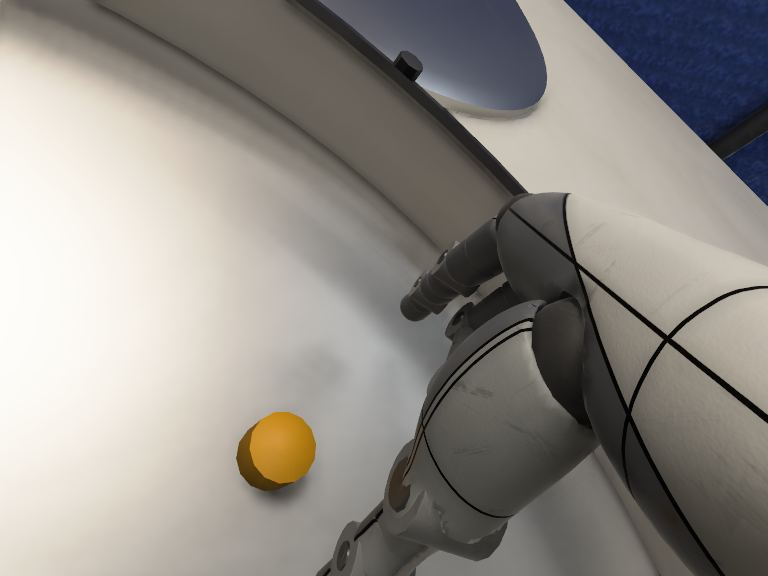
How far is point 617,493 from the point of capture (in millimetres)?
296

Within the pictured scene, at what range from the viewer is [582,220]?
98mm

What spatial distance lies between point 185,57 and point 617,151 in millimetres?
707

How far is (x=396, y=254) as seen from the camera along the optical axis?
11.86 inches

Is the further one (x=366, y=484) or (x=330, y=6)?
(x=330, y=6)

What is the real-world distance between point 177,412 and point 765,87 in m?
1.843

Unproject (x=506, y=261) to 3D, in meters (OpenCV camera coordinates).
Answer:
(0.031, -0.007, 0.117)

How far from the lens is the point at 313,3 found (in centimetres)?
22.9

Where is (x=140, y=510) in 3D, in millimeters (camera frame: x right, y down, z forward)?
(-85, 78, 161)

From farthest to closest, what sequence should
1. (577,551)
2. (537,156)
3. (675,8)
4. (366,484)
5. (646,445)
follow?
(675,8) → (537,156) → (577,551) → (366,484) → (646,445)

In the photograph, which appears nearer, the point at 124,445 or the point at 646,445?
the point at 646,445

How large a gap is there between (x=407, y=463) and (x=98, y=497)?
4.59 inches

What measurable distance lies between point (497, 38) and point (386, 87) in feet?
1.524

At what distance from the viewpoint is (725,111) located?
1.463 meters

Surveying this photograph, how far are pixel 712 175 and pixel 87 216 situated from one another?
1312mm

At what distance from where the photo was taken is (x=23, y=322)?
0.170 metres

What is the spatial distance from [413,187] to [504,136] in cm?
28.7

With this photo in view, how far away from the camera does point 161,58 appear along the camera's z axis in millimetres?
267

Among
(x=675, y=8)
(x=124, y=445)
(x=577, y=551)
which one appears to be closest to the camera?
(x=124, y=445)

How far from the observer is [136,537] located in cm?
15.7

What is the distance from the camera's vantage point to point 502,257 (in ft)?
0.391

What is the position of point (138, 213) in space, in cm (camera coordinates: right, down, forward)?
(-11.5, -3.5, 21.7)

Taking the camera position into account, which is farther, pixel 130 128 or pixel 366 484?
pixel 130 128
